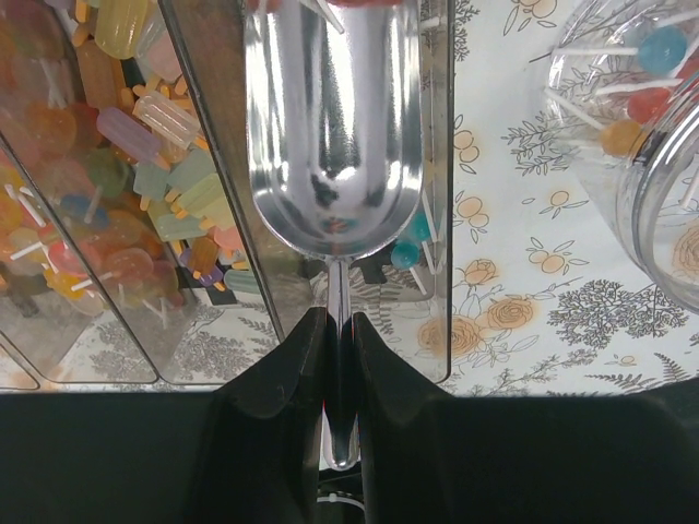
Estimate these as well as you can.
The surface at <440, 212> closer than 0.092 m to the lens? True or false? false
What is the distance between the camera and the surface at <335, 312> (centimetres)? About 13.4 cm.
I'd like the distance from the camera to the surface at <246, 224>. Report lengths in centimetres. The surface at <246, 224> sits about 16.7 cm away.
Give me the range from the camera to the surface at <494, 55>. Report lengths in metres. Somewhere near 0.173 m.
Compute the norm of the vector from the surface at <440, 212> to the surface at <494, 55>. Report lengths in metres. It comes to 0.076 m.
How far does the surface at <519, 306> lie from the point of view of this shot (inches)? Looks like 10.1 in.
